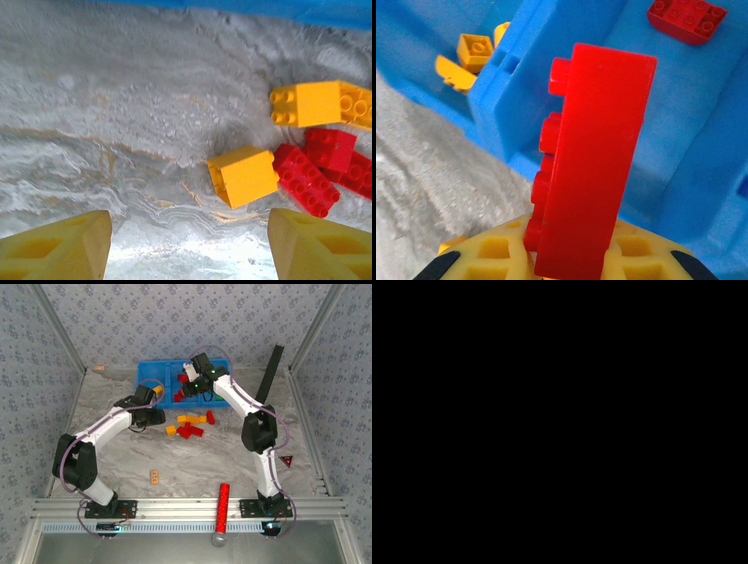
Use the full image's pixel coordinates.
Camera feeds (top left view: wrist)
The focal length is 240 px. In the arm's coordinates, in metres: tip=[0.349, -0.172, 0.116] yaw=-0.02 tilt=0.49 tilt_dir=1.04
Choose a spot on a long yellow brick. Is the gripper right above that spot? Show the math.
Long yellow brick: pixel (324, 103)
Spot straight below the gripper: (157, 174)
Error right in the image ≈ 0.122 m
Error up in the image ≈ 0.053 m
Image right, in the arm's axes = (cos(yaw), sin(yaw)) = (cos(-0.02), sin(-0.02)) = (1.000, -0.020)
Image up, in the arm's axes = (-sin(yaw), cos(yaw)) = (0.020, 1.000)
Move = error right × image right + error up × image up = 0.122 × (1.000, -0.020) + 0.053 × (0.020, 1.000) = (0.123, 0.051) m
New position = tip + move = (0.349, -0.172) + (0.123, 0.051) = (0.472, -0.121) m
Distance to move = √(0.123² + 0.051²) = 0.133 m
Lined up (within 0.02 m)? 0.133 ≥ 0.02, so no
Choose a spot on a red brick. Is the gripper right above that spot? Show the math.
Red brick: pixel (306, 180)
Spot straight below the gripper: (157, 174)
Error right in the image ≈ 0.119 m
Error up in the image ≈ -0.007 m
Image right, in the arm's axes = (cos(yaw), sin(yaw)) = (cos(-0.02), sin(-0.02)) = (1.000, -0.020)
Image up, in the arm's axes = (-sin(yaw), cos(yaw)) = (0.020, 1.000)
Move = error right × image right + error up × image up = 0.119 × (1.000, -0.020) + (-0.007) × (0.020, 1.000) = (0.119, -0.009) m
New position = tip + move = (0.349, -0.172) + (0.119, -0.009) = (0.468, -0.181) m
Distance to move = √(0.119² + (-0.009)²) = 0.119 m
Lined up (within 0.02 m)? 0.119 ≥ 0.02, so no
